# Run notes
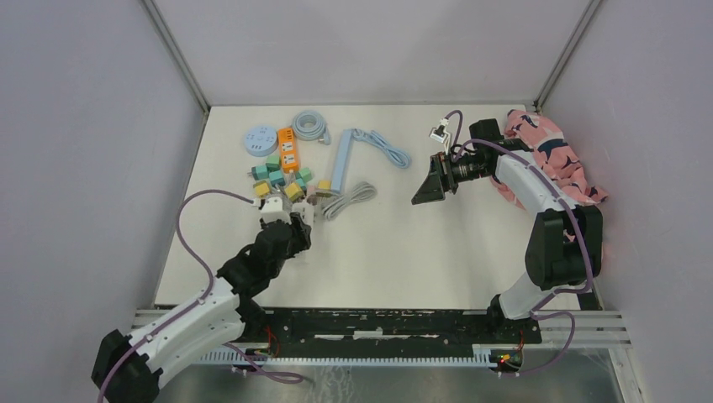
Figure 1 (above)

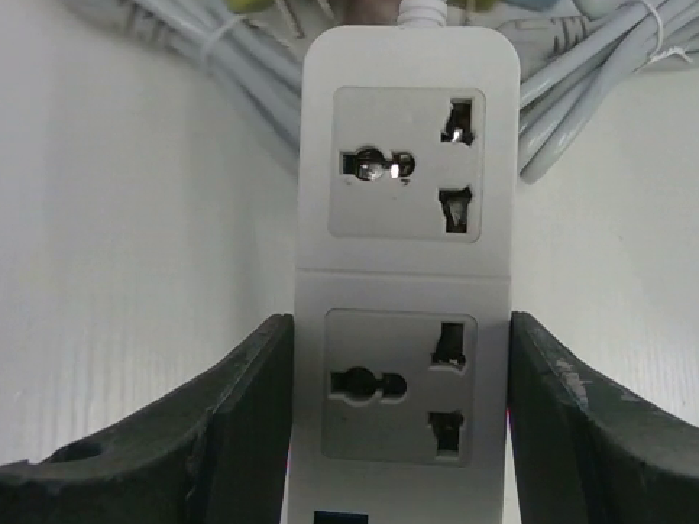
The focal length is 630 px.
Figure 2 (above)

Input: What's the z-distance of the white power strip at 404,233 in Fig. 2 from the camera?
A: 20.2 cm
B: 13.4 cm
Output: B
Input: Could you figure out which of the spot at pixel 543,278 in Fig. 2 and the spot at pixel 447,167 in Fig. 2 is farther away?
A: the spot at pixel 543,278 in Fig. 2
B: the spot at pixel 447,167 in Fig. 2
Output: A
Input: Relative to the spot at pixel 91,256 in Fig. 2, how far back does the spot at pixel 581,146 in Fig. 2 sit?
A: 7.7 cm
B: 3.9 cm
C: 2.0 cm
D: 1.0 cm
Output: B
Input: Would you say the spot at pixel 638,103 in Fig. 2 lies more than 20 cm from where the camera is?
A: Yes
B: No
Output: A
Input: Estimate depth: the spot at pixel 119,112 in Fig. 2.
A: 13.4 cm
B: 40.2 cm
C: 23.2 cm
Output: C
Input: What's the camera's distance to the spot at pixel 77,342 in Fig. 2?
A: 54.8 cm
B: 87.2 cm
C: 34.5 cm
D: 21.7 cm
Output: D
